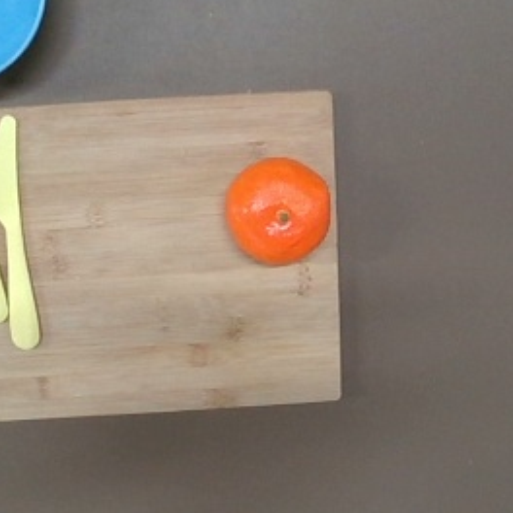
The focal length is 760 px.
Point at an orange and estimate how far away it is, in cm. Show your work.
Position in the image: (278, 197)
Edge pixels: (277, 158), (277, 265)
Apparent size = 265 - 158 = 107 px
Real size: about 7.3 cm
Distance = focal length * real size / apparent size = 760 * 7.3 / 107 = 51.9 cm
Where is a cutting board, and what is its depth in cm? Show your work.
Position in the image: (162, 319)
Edge pixels: (111, 101), (127, 413)
Apparent size = sqrt((127 - 111)^2 + (413 - 101)^2) = 312 px
Real size: about 23.6 cm
Distance = focal length * real size / apparent size = 760 * 23.6 / 312 = 57.5 cm
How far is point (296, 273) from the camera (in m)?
0.569
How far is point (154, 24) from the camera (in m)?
0.545
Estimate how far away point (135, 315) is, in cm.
57.1
